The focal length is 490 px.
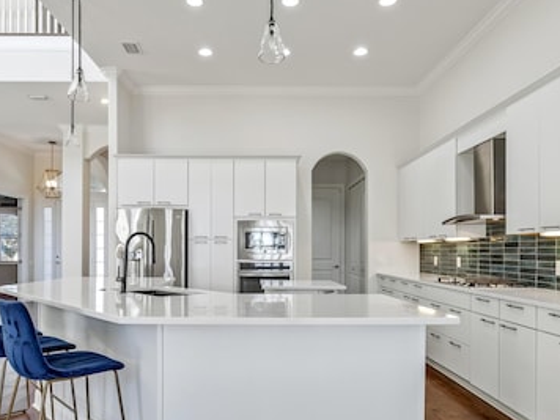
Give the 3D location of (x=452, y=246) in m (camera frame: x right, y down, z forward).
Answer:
(1.91, 0.41, 5.31)

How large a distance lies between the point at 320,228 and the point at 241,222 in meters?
3.07

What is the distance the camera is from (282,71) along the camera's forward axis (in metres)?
5.65

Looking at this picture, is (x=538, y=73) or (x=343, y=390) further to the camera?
(x=538, y=73)

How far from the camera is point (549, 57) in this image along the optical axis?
3484mm

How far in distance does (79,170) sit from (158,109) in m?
2.53

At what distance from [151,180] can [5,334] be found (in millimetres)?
3573

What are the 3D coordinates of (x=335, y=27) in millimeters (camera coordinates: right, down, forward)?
(510, -1636, 4500)

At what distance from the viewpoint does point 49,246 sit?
1103 cm

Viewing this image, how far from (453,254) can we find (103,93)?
4768 millimetres

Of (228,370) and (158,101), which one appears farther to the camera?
(158,101)

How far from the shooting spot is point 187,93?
621 cm

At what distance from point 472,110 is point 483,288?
191cm

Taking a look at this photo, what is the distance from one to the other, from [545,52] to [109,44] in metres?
3.90

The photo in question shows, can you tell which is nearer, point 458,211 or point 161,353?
point 161,353

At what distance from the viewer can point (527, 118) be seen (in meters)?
3.38

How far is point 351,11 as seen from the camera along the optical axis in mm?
4205

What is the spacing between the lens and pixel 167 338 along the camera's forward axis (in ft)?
7.66

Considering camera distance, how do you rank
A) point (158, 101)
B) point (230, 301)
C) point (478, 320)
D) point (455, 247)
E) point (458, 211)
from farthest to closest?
point (158, 101), point (455, 247), point (458, 211), point (478, 320), point (230, 301)

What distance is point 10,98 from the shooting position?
6.70 metres

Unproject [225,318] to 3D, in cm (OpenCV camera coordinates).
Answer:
(-24, 48, 213)

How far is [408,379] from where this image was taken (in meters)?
2.30

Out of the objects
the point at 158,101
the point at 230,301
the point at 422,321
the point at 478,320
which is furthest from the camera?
the point at 158,101
